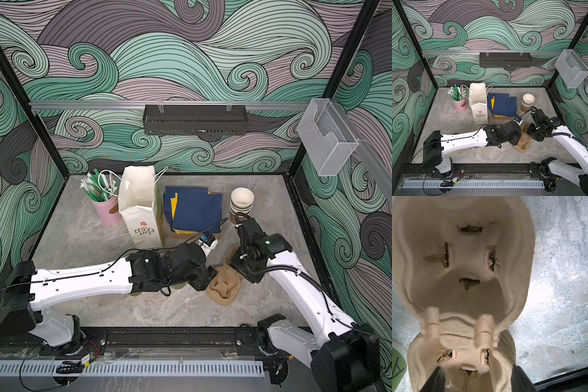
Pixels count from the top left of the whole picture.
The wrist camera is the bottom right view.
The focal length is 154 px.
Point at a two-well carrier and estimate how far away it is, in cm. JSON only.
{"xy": [522, 251], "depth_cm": 10.1}
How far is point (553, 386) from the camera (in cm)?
21.9
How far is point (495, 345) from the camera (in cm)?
12.3
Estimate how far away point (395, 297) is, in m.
0.229
